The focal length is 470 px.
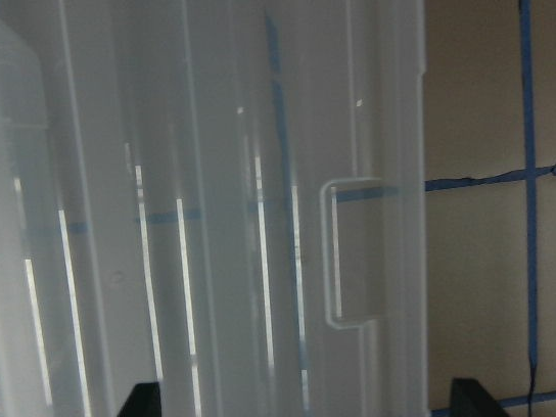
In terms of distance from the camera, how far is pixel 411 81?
444 millimetres

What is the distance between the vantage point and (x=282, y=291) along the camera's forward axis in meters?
0.458

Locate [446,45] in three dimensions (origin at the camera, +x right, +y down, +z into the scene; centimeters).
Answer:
(15.6, -15.1, 44.2)

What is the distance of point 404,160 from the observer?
1.486ft

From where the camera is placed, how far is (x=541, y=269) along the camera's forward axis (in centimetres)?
48.1

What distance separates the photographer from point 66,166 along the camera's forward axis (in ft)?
1.388

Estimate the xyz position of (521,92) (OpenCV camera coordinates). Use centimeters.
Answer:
(23.2, -11.1, 45.5)

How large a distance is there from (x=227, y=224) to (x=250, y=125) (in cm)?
9.5

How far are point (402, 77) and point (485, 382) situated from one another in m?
0.325

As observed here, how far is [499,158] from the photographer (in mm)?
462

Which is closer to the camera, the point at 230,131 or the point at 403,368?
the point at 230,131

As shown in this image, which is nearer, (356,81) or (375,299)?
(356,81)

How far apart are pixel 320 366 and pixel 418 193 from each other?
0.197 metres

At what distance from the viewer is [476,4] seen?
440 mm

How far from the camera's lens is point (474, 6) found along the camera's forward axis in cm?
44.0

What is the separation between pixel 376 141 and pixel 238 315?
213 mm

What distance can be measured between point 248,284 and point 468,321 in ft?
0.747

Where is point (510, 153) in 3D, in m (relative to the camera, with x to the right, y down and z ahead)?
(0.225, -0.053, 0.462)

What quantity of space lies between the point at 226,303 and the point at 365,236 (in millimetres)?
149

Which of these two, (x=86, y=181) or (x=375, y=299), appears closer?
(x=86, y=181)

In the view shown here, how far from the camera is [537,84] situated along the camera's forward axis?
1.494 feet
